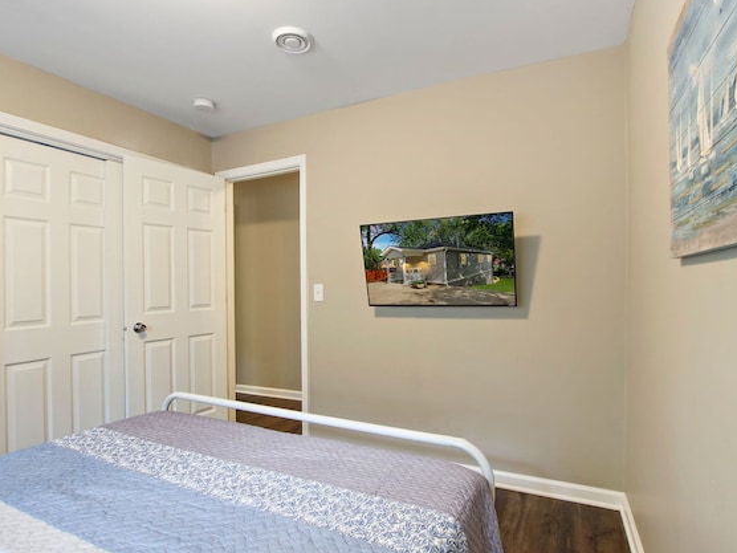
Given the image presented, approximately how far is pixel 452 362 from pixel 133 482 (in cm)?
164

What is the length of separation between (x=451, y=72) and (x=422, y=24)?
1.50 ft

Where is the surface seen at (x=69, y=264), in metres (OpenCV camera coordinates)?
(-1.75, -0.07, 2.28)

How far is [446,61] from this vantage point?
2.06 metres

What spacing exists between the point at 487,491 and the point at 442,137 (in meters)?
1.88

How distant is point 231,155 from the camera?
3.08 m

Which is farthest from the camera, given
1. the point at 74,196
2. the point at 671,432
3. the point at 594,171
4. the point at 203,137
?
the point at 203,137

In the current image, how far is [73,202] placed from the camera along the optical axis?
7.57 ft

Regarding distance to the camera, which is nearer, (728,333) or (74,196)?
(728,333)

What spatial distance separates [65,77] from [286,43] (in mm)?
1400

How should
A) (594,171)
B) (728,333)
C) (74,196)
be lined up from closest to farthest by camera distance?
(728,333)
(594,171)
(74,196)

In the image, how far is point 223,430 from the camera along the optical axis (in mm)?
1557

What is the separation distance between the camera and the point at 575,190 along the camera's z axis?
1.96m

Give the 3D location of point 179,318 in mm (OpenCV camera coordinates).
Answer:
(-1339, 304, 2747)

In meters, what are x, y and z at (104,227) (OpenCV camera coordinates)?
(-1.66, -0.31, 2.45)

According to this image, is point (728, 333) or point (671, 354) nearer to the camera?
point (728, 333)

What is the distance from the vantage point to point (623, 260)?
1.87m

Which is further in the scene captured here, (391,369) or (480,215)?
(391,369)

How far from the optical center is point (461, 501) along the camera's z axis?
102 cm

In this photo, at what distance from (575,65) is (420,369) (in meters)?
1.89

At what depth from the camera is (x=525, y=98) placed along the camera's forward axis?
6.82 feet

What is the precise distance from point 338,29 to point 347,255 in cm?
129

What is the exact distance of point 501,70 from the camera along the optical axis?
83.9 inches
